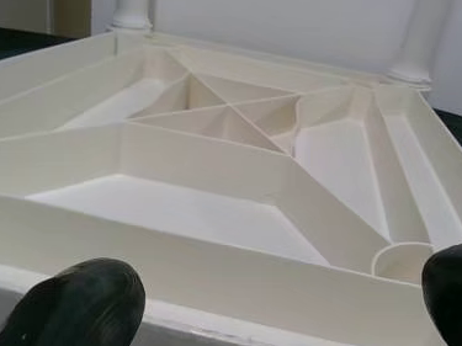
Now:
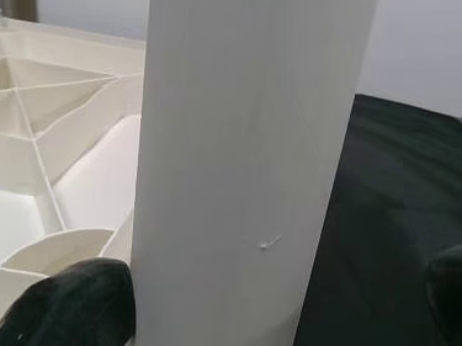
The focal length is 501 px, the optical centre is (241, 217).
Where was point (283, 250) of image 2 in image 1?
out of view
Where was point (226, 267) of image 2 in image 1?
out of view
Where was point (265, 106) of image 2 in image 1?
out of view
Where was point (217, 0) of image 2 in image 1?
out of view
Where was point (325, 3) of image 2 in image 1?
out of view
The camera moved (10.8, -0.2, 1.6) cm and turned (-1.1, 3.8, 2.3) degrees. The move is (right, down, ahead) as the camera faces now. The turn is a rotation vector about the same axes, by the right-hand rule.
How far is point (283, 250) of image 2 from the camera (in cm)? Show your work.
Match in image 1: out of view, so can't triangulate
Depth ≈ 8.6 cm
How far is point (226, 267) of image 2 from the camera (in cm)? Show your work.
Match in image 1: out of view, so can't triangulate
Depth ≈ 8.5 cm
